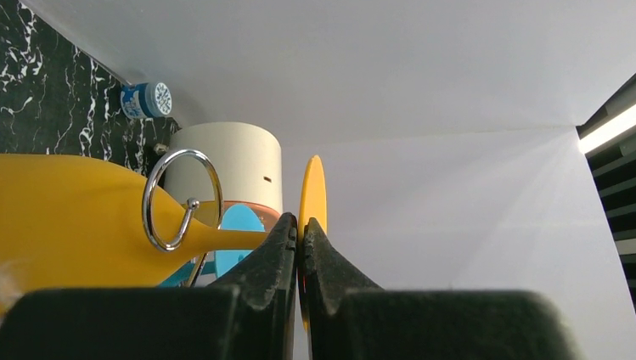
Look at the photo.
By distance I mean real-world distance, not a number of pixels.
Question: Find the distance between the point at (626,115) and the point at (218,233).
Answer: 291.0 centimetres

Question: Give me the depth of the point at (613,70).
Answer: 70.9 centimetres

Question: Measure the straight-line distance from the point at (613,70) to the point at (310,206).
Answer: 83.0 centimetres

